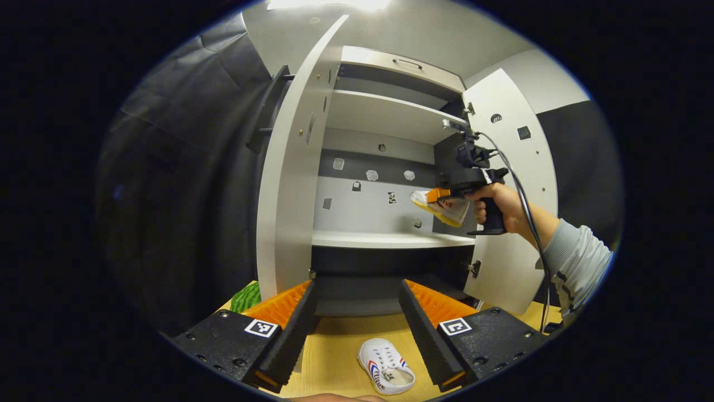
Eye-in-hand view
Let me know the depth of the point at column 328, row 159. Give it in cm. Digits only.
61.2
For this image, is the camera closer to the point at column 272, row 268 or not, when compared with the point at column 237, row 237? (yes/no)
yes
Using depth, how far is the point at column 460, row 108 from the point at column 323, row 211 in cm? Digits only.
67.8
How far into the scene is the point at column 460, row 108, counting from the camera in cm? Digits only.
49.3
In this picture, how far from the camera is the point at column 354, row 68 in cm? Digits only.
44.3
What's the camera depth reading for the point at column 323, row 211 in cm? Digits only.
62.1
